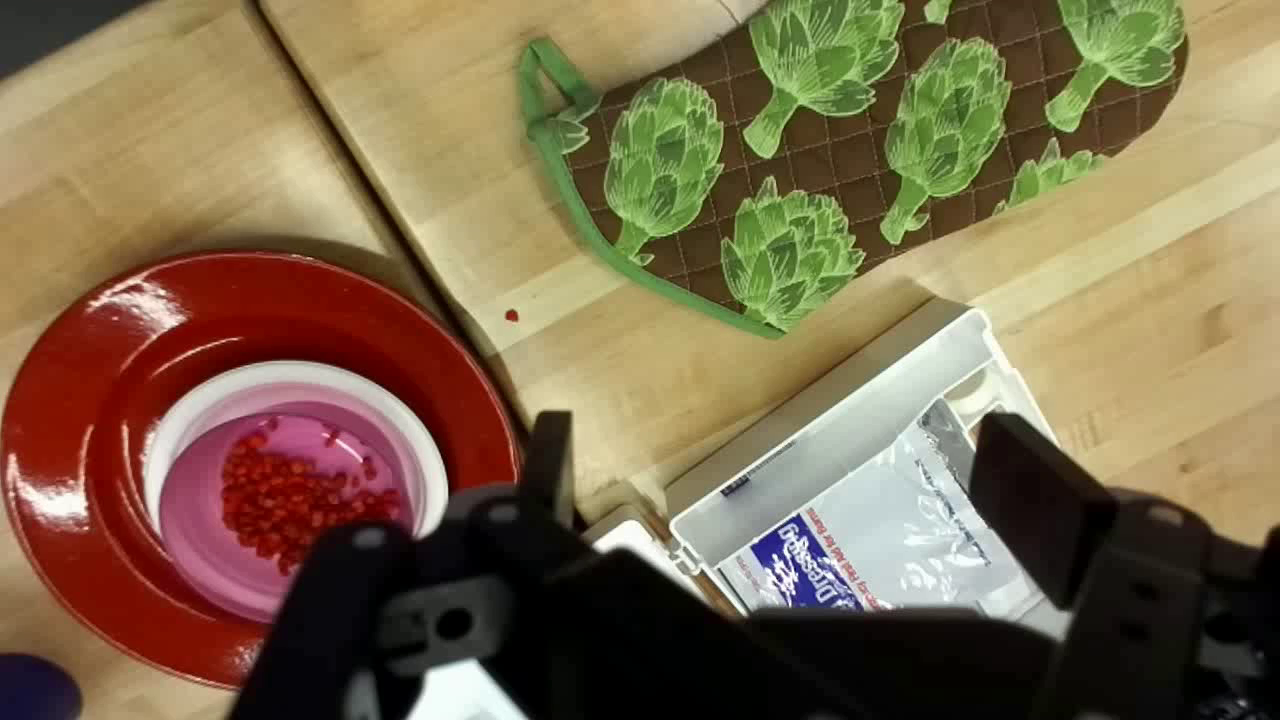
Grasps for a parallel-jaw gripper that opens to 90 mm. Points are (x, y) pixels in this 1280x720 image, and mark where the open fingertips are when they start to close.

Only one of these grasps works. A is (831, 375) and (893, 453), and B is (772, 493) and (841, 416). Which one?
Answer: A

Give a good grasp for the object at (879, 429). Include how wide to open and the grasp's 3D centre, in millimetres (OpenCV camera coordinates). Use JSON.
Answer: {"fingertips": [[801, 398], [862, 476]], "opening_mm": 57, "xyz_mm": [102, 42, 394]}

